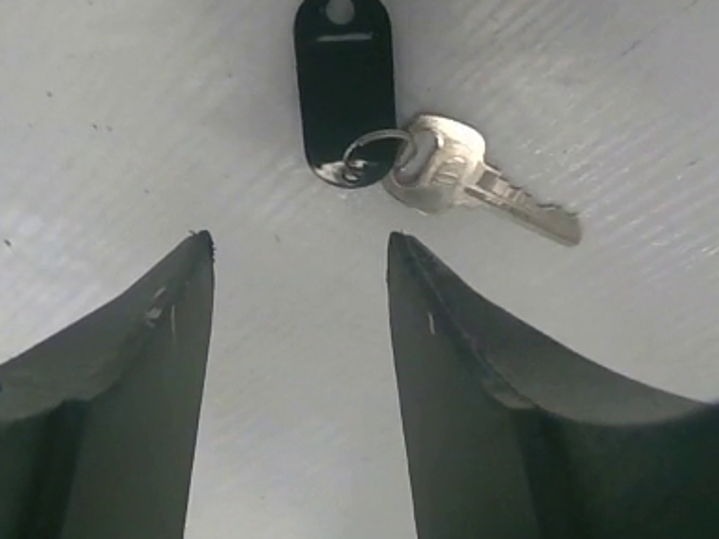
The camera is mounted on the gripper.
How far apart are the jaw tips and the black tag at (343, 23) (millimetres)? Tell me briefly.
Something like 51 millimeters.
